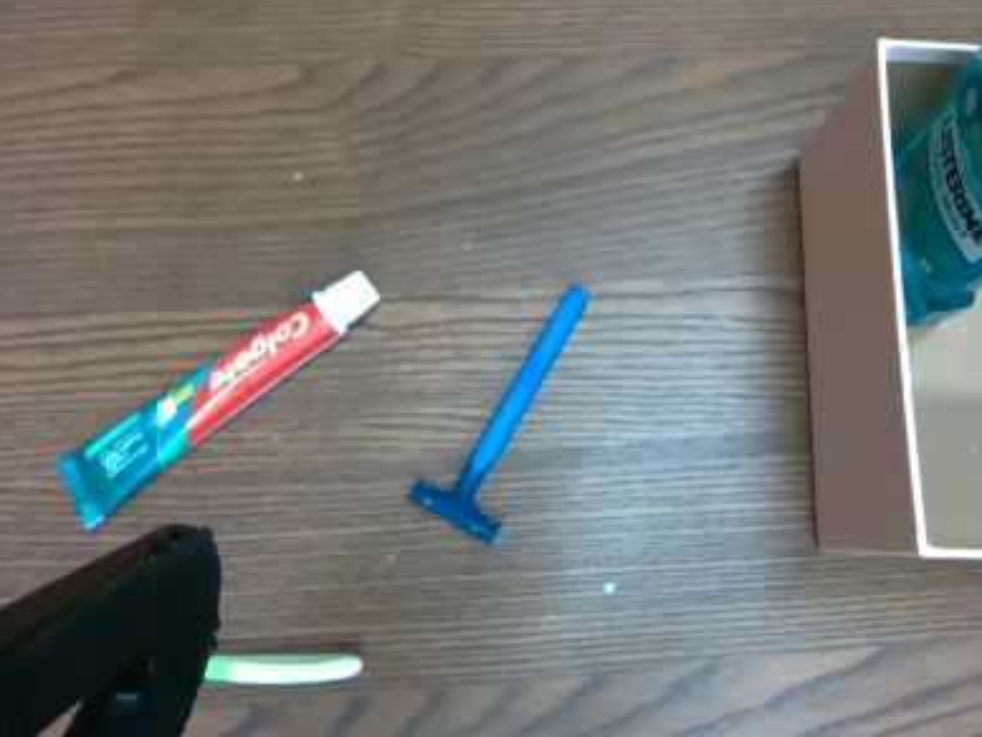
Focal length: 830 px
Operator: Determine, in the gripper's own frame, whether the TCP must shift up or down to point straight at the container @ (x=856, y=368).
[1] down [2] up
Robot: 1
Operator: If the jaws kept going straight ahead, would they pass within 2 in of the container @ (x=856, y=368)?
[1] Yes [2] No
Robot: 2
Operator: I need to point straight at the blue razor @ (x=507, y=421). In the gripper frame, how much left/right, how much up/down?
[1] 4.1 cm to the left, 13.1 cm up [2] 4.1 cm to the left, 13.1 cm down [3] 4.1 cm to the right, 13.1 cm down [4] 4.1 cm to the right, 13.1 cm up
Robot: 2
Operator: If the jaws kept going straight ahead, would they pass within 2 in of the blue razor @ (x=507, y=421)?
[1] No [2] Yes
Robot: 1
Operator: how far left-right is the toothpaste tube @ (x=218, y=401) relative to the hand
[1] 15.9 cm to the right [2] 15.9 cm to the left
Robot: 2
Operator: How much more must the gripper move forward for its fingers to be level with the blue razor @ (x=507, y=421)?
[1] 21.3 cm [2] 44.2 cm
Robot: 1
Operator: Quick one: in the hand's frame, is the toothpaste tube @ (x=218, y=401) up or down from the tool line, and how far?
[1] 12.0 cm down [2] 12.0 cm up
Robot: 1
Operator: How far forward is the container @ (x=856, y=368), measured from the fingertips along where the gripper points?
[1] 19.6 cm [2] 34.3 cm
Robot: 1
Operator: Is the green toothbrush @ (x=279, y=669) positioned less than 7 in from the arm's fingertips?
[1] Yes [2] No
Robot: 2
